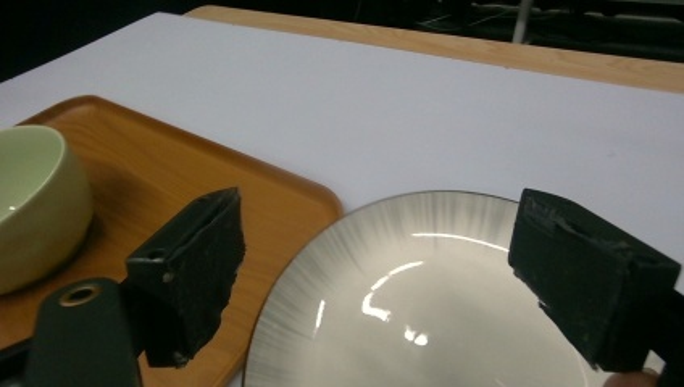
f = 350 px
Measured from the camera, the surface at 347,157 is 0.283 m away.
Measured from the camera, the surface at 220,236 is 0.079 m away.
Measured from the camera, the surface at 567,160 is 0.250 m away.
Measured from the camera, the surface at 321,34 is 0.499 m away.
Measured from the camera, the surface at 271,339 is 0.160 m away.
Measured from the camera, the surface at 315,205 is 0.245 m away.
